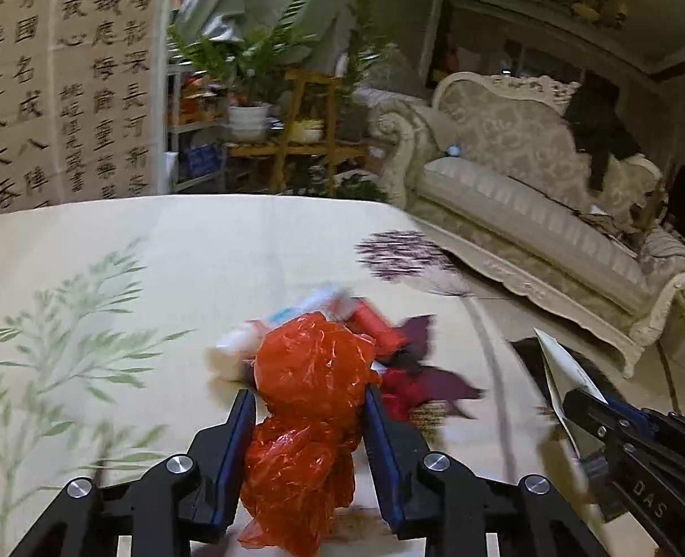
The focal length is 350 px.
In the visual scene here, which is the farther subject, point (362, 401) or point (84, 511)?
point (362, 401)

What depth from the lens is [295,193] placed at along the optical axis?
141.9 centimetres

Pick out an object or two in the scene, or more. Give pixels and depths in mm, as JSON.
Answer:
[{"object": "crumpled orange plastic bag", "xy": [311, 385], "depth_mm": 101}, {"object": "wooden stand", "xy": [303, 121], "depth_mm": 1166}, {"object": "floral tablecloth", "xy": [78, 284], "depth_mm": 229}, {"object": "cream sofa", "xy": [544, 200], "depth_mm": 1451}]

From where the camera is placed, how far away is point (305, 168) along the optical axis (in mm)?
1347

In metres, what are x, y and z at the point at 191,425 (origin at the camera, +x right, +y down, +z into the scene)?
(-0.081, 0.079, 0.162)

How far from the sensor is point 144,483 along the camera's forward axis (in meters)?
0.057

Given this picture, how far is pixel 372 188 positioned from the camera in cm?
152.5

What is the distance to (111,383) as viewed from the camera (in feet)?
0.551

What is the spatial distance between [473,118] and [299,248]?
6.524 ft

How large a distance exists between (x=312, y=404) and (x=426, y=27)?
517.3 cm

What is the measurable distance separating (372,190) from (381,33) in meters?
0.766

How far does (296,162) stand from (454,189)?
0.698m

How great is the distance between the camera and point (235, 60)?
1.027 metres

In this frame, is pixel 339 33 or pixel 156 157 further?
pixel 339 33

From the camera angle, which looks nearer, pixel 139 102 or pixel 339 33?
pixel 139 102

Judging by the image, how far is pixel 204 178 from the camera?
134.2 cm

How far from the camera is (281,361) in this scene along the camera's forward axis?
0.107 meters

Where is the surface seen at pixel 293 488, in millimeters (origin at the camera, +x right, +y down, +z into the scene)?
(-13, 59, 84)
